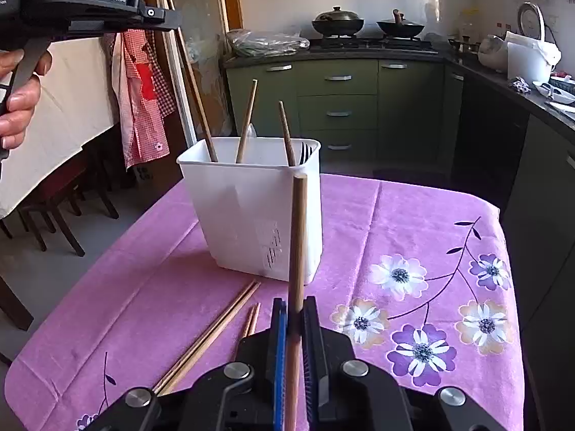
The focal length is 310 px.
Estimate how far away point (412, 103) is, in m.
1.636
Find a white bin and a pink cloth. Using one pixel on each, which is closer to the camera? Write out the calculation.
White bin: at (241, 202), depth ≈ 31.3 cm
Pink cloth: at (154, 292), depth ≈ 38.4 cm
Compare the depths: 31.3 < 38.4
Answer: white bin
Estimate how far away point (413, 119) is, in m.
1.706
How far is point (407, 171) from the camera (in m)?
1.902
